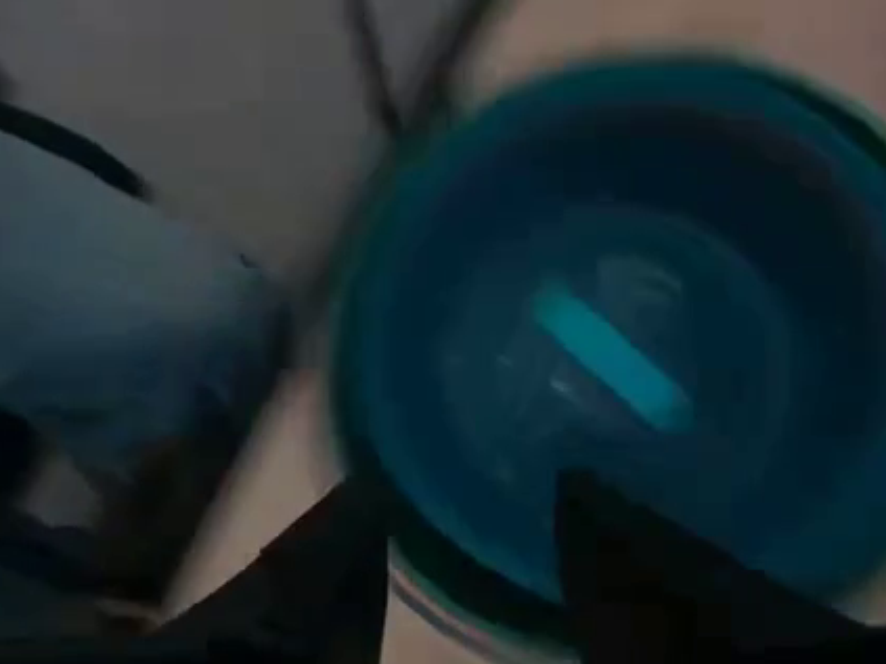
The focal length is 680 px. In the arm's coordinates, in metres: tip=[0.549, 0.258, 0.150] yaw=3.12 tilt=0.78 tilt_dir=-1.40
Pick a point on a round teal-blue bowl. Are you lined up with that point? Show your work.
Round teal-blue bowl: at (669, 344)
Spot straight below the gripper: (489, 546)
Gap right in the picture ≈ 0.050 m
Gap up in the picture ≈ 0.054 m
Picture right, in the arm's axes = (cos(yaw), sin(yaw)) = (cos(3.12), sin(3.12)) = (-1.000, 0.022)
Picture up, in the arm's axes = (-sin(yaw), cos(yaw)) = (-0.022, -1.000)
Move = gap right * picture right + gap up * picture up = 0.050 * (-1.000, 0.022) + 0.054 * (-0.022, -1.000) = (-0.051, -0.053) m
Goal = tip + move = (0.549, 0.258) + (-0.051, -0.053) = (0.498, 0.205) m
Distance to move = sqrt((-0.051)^2 + (-0.053)^2) = 0.074 m
Lined up (within 0.02 m)? 0.074 >= 0.02, so no
